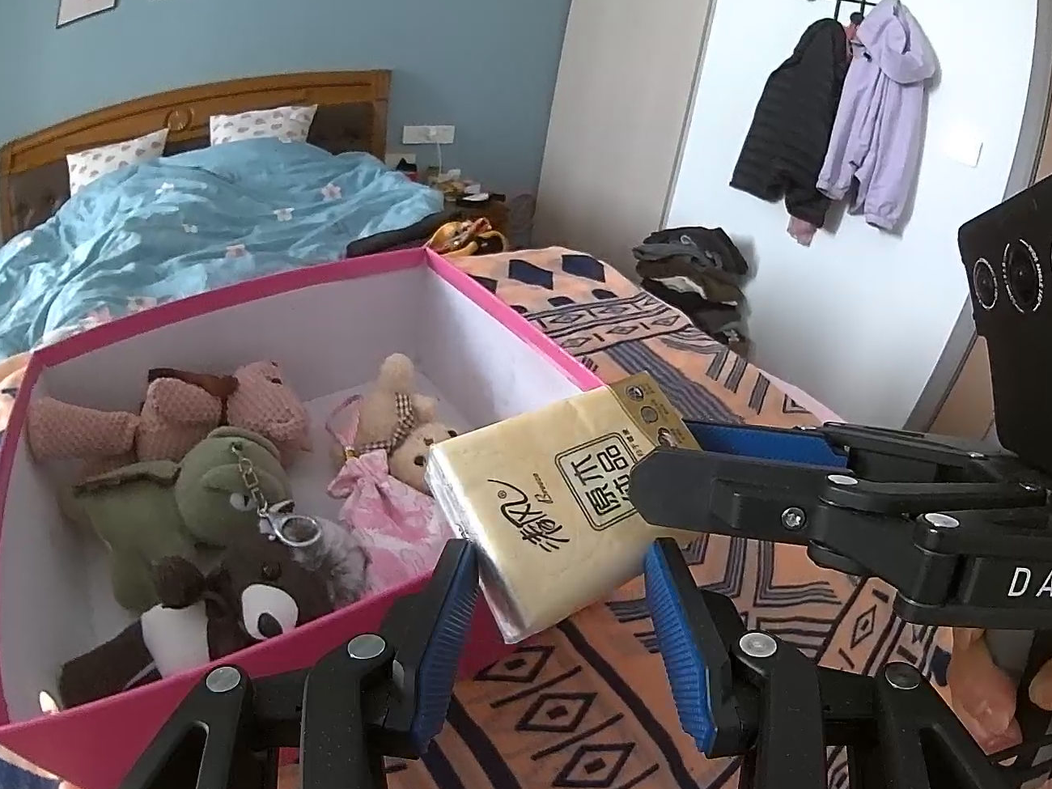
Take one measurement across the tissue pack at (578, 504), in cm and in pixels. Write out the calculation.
True size ~ 5.1 cm
Opposite edges: (532, 411), (619, 586)
Size in the image = sqrt((619 - 532)**2 + (586 - 411)**2) = 195 px
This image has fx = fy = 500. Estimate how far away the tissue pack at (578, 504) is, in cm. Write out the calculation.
Depth = focal length * true size / size in the image = 500 * 5.1 / 195 = 13.1 cm
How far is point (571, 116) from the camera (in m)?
2.004
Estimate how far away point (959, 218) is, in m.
0.951
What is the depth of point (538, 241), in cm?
245.4
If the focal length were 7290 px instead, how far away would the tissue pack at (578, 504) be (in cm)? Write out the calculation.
Depth = focal length * true size / size in the image = 7290 * 5.1 / 195 = 190.7 cm
